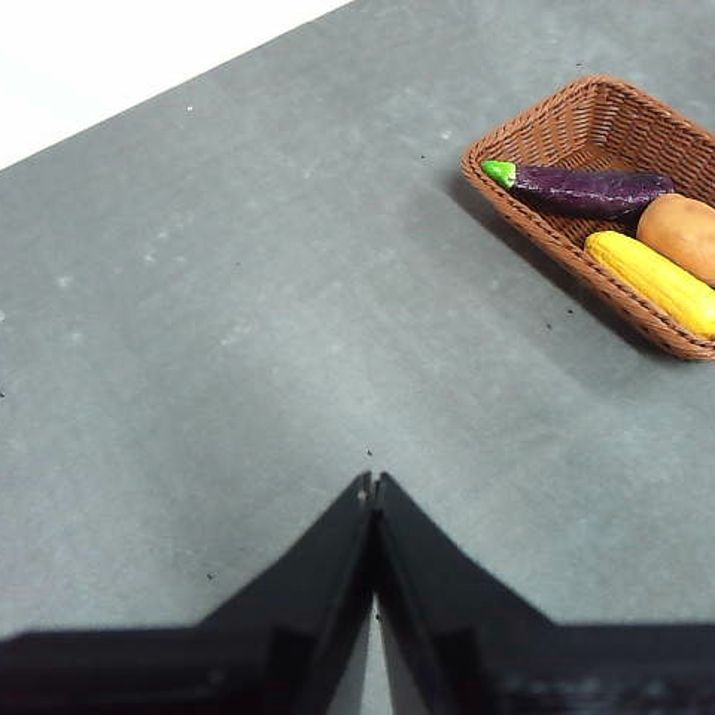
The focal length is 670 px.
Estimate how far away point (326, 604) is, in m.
0.083
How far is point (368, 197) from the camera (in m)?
0.679
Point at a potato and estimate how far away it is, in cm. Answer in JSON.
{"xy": [678, 227], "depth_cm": 54.7}
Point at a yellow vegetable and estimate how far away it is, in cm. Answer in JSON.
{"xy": [657, 279], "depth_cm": 52.6}
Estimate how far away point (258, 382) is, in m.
0.572
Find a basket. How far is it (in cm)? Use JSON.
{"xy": [602, 122], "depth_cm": 66.9}
